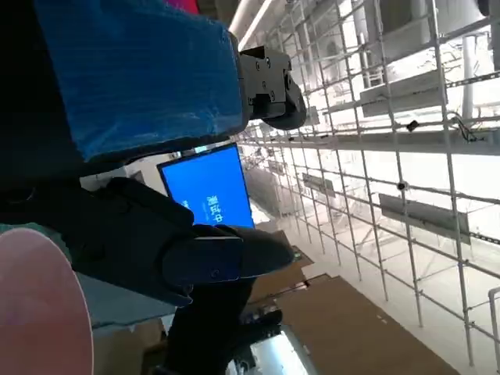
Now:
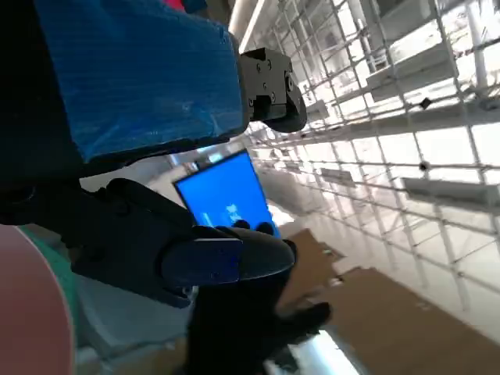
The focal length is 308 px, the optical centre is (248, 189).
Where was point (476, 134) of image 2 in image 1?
[455, 163]
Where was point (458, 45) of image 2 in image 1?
[450, 75]
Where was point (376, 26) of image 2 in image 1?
[377, 43]
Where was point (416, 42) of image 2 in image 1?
[413, 65]
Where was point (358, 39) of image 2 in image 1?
[357, 53]
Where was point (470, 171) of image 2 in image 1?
[444, 196]
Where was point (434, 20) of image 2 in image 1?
[432, 47]
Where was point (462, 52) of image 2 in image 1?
[453, 83]
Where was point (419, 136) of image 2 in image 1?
[402, 156]
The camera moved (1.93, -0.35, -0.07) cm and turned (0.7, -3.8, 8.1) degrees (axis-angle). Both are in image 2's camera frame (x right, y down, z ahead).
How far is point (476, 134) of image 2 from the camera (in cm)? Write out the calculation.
Match in image 1: (455, 163)
Lens distortion: small
With the camera's turn undone = (455, 163) rotated by (-0.7, 3.8, -8.1) degrees = (480, 134)
Shift in x = 480 − 476 = 4 px, too small to triangulate
Depth by eye ≈ 259.4 cm
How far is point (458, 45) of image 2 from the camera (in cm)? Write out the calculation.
Match in image 1: (450, 75)
Lens distortion: small
With the camera's turn undone = (450, 75) rotated by (-0.7, 3.8, -8.1) degrees = (460, 44)
Shift in x = 460 − 458 = 2 px, too small to triangulate
Depth by eye ≈ 239.1 cm
